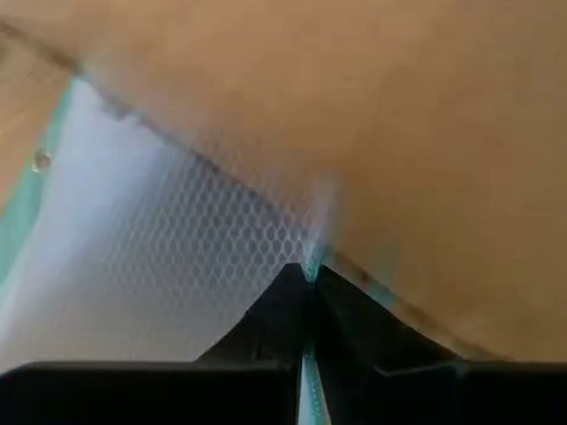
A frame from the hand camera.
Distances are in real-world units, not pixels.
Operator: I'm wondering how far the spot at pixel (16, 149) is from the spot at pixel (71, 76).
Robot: roughly 6.1 cm
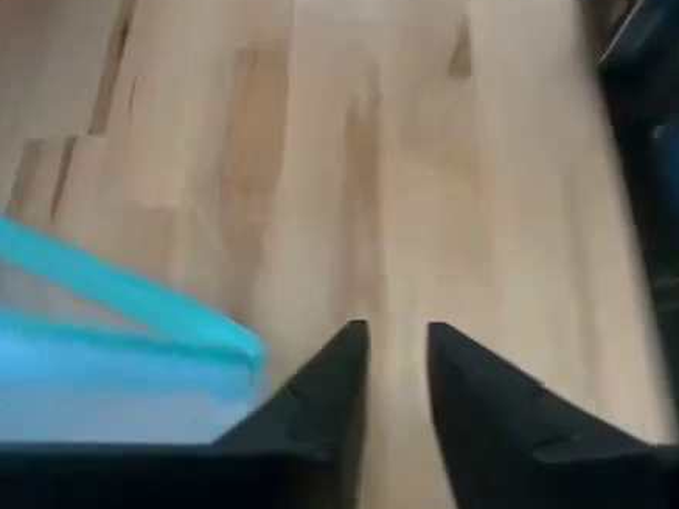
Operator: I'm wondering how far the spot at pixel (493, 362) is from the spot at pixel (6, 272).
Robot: roughly 22.8 cm
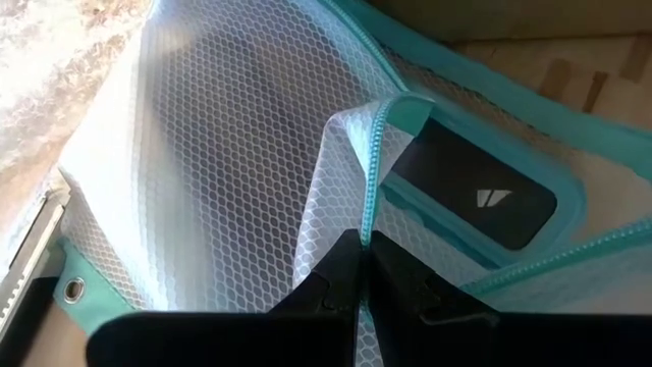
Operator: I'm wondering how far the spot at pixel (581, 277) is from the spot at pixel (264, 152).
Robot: roughly 16.0 cm
